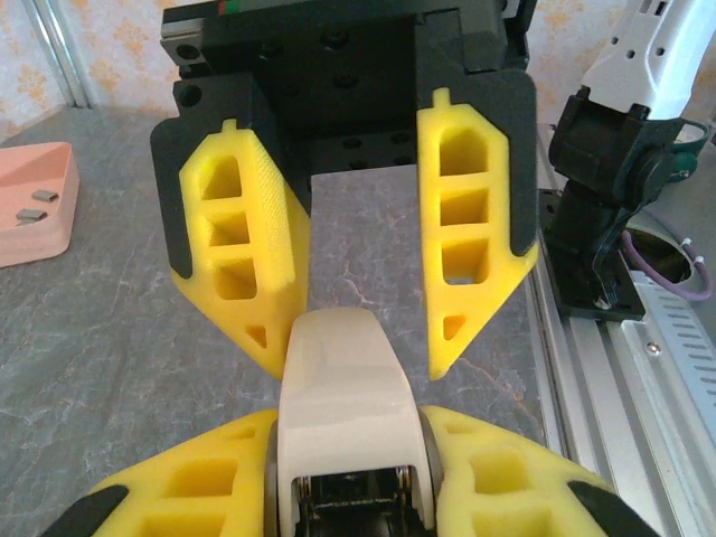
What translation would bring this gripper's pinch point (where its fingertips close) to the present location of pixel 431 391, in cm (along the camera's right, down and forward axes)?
(5.5, 5.3, 22.2)

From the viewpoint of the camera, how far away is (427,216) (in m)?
0.099

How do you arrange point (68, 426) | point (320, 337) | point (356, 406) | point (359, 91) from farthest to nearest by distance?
point (68, 426), point (359, 91), point (320, 337), point (356, 406)

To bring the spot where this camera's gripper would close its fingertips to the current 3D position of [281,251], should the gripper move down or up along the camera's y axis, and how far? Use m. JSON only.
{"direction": "up", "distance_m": 0.040}

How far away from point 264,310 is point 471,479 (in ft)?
0.200

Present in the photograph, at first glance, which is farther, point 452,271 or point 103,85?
point 103,85

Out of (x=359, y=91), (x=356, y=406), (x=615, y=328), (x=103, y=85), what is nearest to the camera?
(x=356, y=406)

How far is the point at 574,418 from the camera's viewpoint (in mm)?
300

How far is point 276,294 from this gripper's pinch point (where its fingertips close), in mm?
38

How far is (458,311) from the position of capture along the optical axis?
0.329 ft

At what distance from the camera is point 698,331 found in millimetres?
360

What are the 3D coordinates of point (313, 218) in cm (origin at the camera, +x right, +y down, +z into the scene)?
(-4.2, -5.5, 48.0)

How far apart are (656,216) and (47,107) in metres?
0.904

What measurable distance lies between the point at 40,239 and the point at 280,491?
448mm

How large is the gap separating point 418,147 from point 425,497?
2.75 inches

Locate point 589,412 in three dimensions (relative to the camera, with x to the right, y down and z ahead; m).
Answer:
(0.165, 0.099, 0.304)

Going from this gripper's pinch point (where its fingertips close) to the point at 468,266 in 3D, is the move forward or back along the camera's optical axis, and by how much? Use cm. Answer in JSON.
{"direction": "forward", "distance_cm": 1.7}

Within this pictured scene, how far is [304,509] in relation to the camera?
0.211ft

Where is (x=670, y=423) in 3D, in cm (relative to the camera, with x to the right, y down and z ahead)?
(21.7, 10.5, 29.7)

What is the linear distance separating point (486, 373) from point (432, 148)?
0.872 ft

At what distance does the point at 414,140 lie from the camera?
14.6cm

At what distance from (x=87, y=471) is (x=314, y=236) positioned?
0.903 feet

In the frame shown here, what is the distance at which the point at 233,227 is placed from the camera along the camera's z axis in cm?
11.1

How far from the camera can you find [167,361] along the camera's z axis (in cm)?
33.4

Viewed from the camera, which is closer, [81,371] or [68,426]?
[68,426]

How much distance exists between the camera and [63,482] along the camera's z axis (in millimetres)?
265

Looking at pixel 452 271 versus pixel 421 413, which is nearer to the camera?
pixel 421 413
